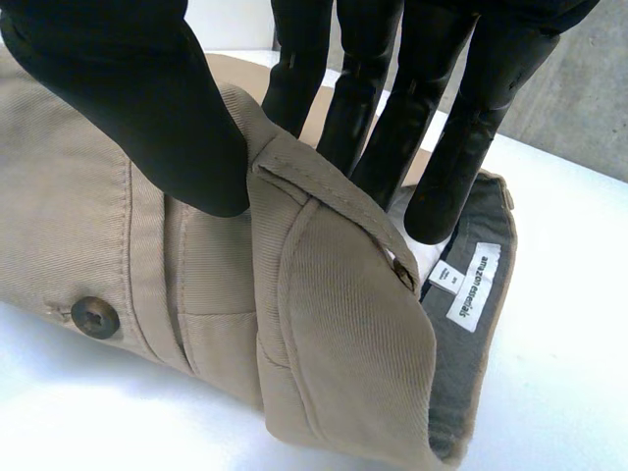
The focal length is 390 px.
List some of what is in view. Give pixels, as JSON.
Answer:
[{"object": "waistband", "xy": [324, 201]}]

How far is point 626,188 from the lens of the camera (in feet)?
1.62

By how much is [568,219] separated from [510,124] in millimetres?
226

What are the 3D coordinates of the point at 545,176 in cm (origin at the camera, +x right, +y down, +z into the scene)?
(30.5, -7.3, 49.9)

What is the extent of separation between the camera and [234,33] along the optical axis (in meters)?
0.78

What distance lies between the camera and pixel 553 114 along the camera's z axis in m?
0.55

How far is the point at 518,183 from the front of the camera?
0.48m

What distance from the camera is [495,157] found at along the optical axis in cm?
52.4

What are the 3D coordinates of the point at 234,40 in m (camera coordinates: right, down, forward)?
(-0.157, -0.393, 0.788)

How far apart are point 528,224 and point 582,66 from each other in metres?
0.27

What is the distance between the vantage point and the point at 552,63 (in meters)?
0.53

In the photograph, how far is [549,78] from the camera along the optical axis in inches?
21.27

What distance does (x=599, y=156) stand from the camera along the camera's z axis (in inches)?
20.80

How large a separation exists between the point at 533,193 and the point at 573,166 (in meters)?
0.13

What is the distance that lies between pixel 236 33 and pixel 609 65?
0.64 m
